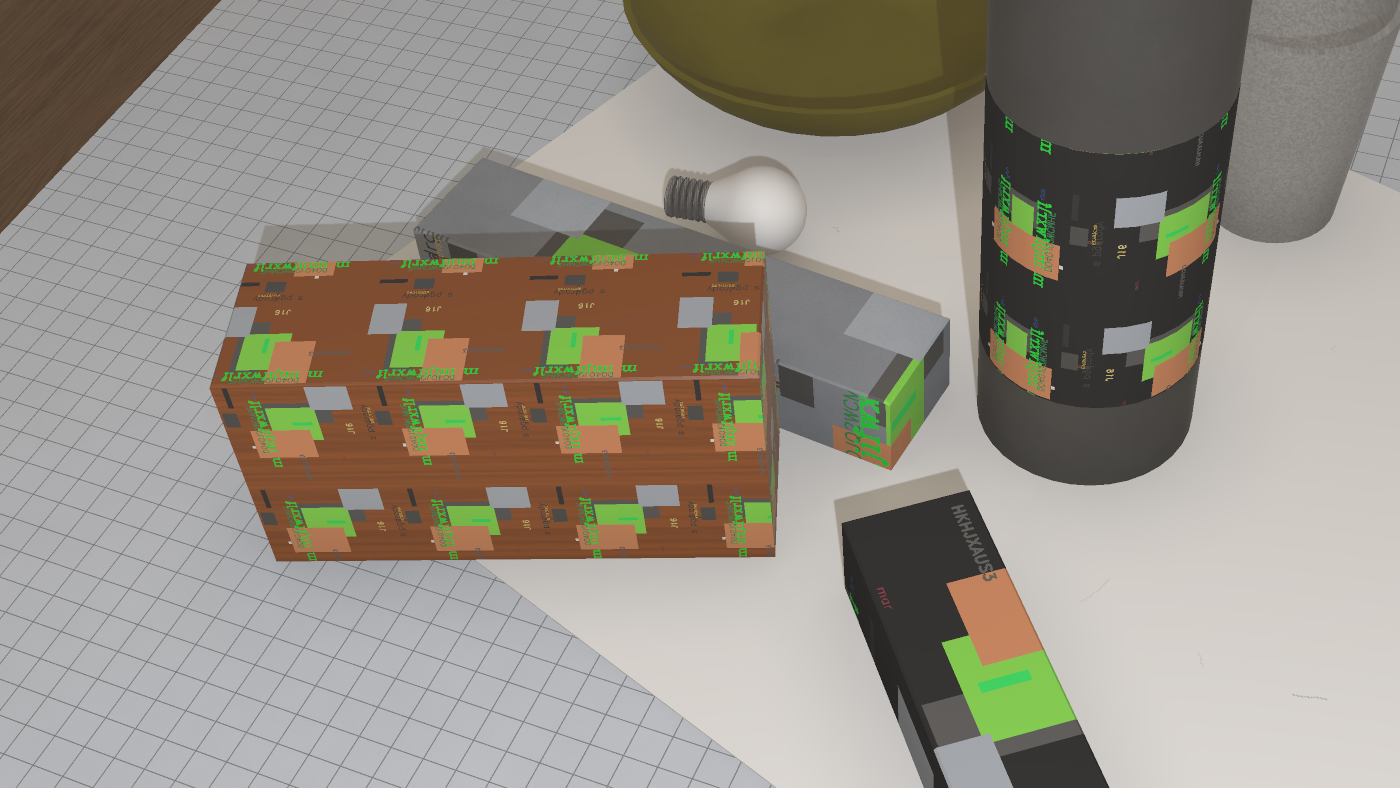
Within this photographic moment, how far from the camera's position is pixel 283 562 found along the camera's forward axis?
698 millimetres

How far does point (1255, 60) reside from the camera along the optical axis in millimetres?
696

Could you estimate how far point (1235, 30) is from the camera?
1.853ft

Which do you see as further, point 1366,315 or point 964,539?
point 1366,315

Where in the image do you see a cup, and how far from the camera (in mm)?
(1302, 111), 706 mm

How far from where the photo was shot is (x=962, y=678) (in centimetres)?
59.7

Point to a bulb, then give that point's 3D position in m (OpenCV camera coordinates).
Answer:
(743, 207), at (0.017, -0.071, 0.759)

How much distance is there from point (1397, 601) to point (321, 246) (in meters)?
0.432

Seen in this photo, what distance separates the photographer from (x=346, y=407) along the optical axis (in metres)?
0.634

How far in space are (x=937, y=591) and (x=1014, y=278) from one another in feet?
0.339

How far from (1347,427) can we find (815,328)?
0.621 feet

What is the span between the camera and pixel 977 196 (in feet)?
2.609

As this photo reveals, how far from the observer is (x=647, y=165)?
825 millimetres

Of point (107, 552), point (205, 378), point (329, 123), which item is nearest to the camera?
point (107, 552)

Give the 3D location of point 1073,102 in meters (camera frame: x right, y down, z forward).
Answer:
(0.107, -0.084, 0.571)

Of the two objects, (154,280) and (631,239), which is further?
(154,280)

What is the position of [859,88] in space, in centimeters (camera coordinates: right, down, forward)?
(6.7, -12.9, 84.1)

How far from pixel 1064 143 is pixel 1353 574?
0.609 feet

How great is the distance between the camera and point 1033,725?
0.584m
